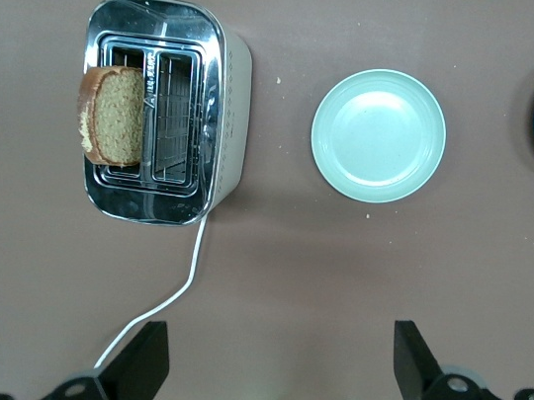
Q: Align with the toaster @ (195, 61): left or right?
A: Left
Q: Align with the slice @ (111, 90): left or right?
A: Left
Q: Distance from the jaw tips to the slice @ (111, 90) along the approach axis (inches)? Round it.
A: 9 in
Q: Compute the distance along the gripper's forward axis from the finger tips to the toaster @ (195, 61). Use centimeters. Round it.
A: 25 cm
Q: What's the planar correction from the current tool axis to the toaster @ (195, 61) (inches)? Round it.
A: 4 in left, 7 in up
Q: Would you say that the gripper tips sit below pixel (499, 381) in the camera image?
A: No
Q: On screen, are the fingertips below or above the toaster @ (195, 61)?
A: Below
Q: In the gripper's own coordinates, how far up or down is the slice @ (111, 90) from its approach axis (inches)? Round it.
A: 5 in up
